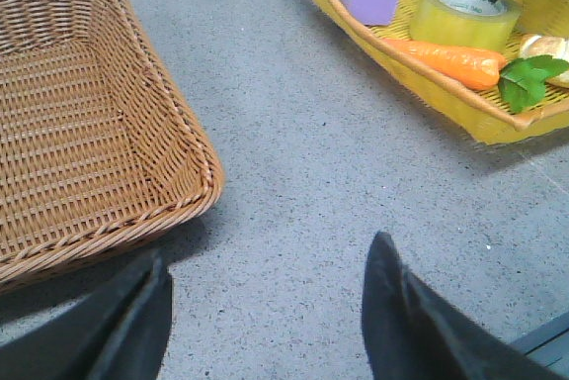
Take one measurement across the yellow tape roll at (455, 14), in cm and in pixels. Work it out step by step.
True size ≈ 10.3 cm
Edges: (418, 7), (516, 21)
Size in the image = √((516 - 418)² + (21 - 7)²) = 99 px
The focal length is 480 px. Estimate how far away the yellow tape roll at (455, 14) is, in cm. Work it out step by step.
Depth = focal length · true size / size in the image = 480 · 10.3 / 99 = 49.9 cm
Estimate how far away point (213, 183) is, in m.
0.32
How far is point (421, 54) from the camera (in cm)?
50.5
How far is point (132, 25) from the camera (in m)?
0.44
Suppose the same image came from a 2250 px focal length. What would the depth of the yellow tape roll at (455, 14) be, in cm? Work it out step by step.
Depth = focal length · true size / size in the image = 2250 · 10.3 / 99 = 234.1 cm
